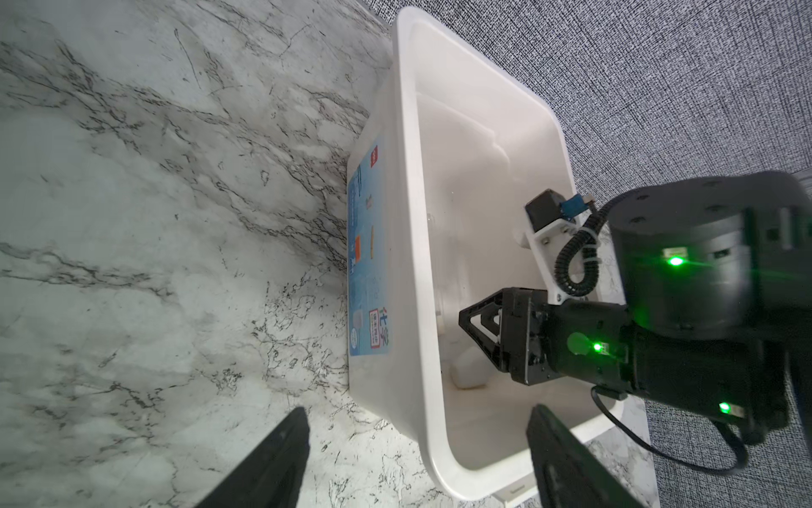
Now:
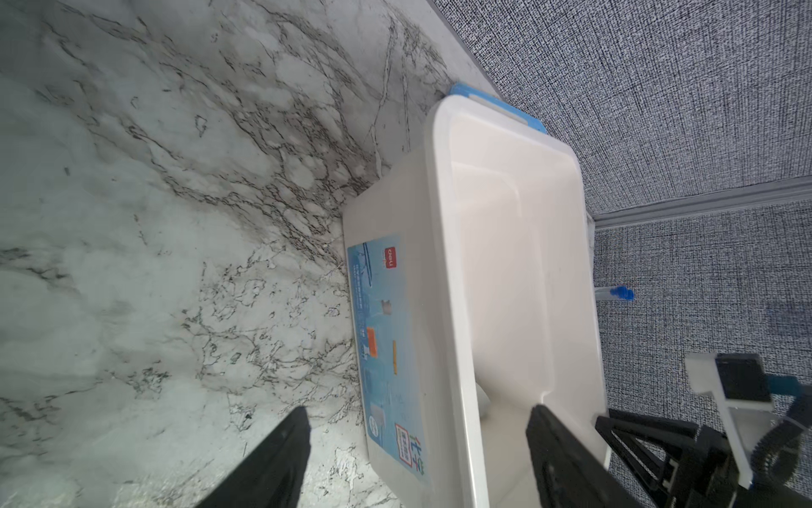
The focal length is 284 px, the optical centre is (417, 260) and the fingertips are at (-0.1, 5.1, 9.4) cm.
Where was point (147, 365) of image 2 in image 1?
[226, 366]
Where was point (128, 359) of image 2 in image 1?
[213, 360]
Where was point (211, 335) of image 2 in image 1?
[274, 342]
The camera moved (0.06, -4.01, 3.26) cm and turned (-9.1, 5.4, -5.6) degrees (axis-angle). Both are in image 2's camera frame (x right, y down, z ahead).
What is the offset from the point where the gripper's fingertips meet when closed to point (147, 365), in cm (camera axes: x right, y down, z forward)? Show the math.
In image 1: (226, 366)
Lens distortion: small
Without the rotation = (226, 366) rotated by (9.1, -5.4, 5.6) degrees = (186, 302)
Disparity in y = 302 - 365 = -63 px
Pixels from centre = 302 - 260 = 42 px
Depth = (focal length * move down - pixels from centre * move ahead) / disparity = (284 * (-4.01) - 42 * 3.26) / (-63) = (-1138.84 - 136.92) / (-63) = -1275.76 / (-63) = 20.3 cm
Right of the camera ~ -19.4 cm
Down from the camera ~ 7.0 cm
Offset = (right, down, depth) - fingertips = (-19.4, 7.0, 20.3) - (-0.1, 5.1, 9.4) = (-19.3, 1.9, 10.9) cm
Is that point where the fingertips would close? no
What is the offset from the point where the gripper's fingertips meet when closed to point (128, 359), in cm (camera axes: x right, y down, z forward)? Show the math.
In image 1: (213, 360)
Lens distortion: small
Without the rotation = (213, 360) rotated by (9.1, -5.4, 5.6) degrees = (171, 295)
Disparity in y = 295 - 359 = -64 px
Pixels from centre = 295 - 260 = 35 px
Depth = (focal length * move down - pixels from centre * move ahead) / disparity = (284 * (-4.01) - 35 * 3.26) / (-64) = (-1138.84 - 114.1) / (-64) = -1252.94 / (-64) = 19.6 cm
Right of the camera ~ -20.0 cm
Down from the camera ~ 6.3 cm
Offset = (right, down, depth) - fingertips = (-20.0, 6.3, 19.6) - (-0.1, 5.1, 9.4) = (-19.9, 1.2, 10.2) cm
Is that point where the fingertips would close? no
